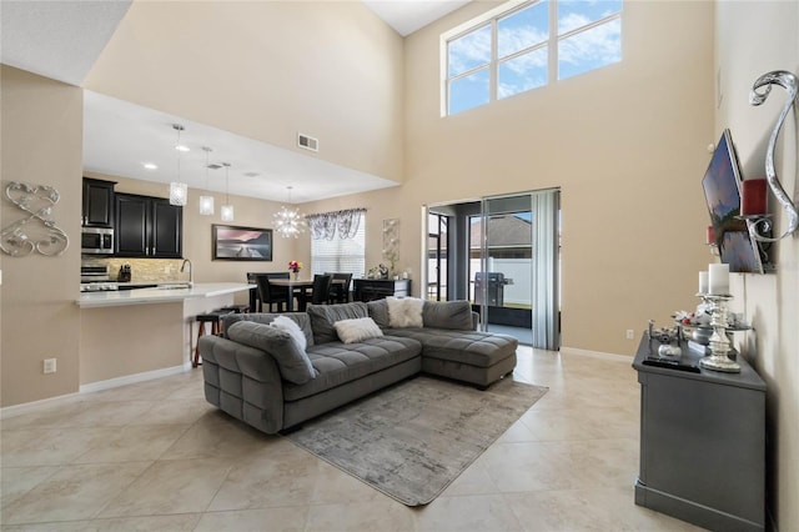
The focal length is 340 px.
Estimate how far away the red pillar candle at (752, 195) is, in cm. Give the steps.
Edge pixels: (754, 178), (754, 216)
Real span ≈ 16.3 cm
Apparent span = 216 - 178 = 38 px
Depth = focal length × real span / apparent span = 340 × 16.3 / 38 = 145.8 cm
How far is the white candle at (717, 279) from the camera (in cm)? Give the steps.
Edge pixels: (718, 263), (718, 296)
Real span ≈ 18.9 cm
Apparent span = 296 - 263 = 33 px
Depth = focal length × real span / apparent span = 340 × 18.9 / 33 = 194.7 cm
